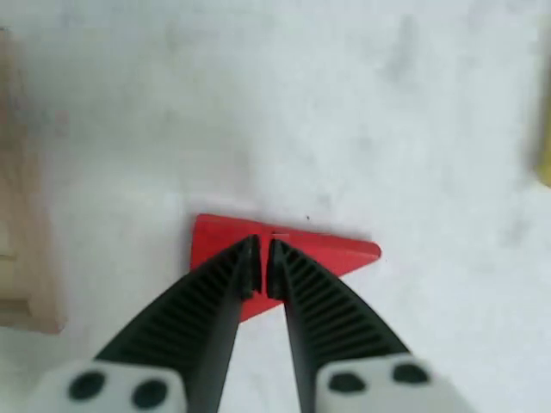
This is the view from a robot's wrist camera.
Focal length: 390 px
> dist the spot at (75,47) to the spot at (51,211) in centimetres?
6.2 centimeters.
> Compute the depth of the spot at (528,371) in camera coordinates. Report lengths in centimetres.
17.4 centimeters.
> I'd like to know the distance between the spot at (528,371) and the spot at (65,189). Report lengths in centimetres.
20.8 centimeters.
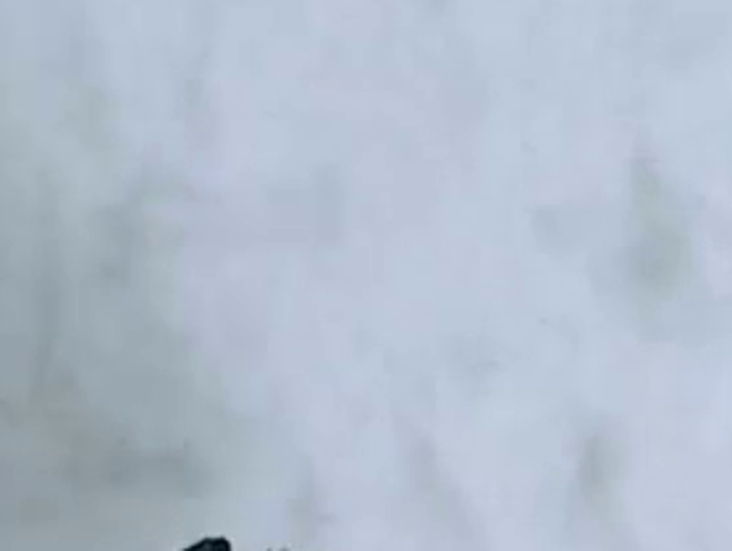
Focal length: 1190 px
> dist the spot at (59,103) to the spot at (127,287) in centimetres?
2.5 centimeters.
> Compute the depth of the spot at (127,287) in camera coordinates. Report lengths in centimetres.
15.4 centimeters.
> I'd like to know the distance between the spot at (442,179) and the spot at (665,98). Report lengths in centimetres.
2.8 centimeters.
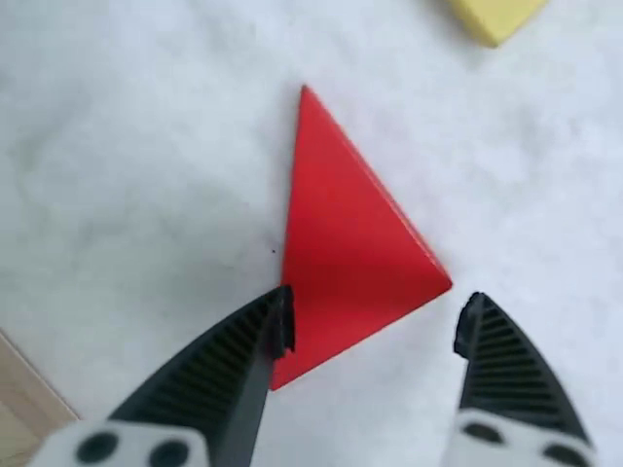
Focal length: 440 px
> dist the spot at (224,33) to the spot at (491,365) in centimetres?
9.6 centimeters.
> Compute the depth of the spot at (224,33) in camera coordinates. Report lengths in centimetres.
10.6 centimeters.
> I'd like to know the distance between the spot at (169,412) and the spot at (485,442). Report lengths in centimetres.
5.5 centimeters.
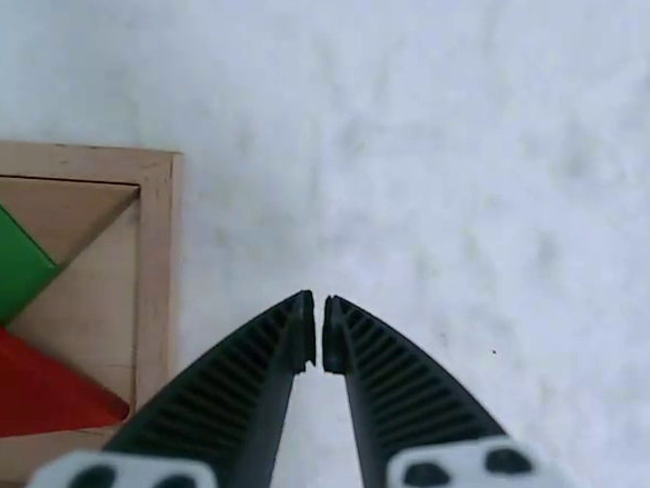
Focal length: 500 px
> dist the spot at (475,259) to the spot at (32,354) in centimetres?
13.8 centimeters.
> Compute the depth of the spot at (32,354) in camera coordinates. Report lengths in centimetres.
15.8 centimeters.
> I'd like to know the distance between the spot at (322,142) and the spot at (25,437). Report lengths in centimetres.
13.9 centimeters.
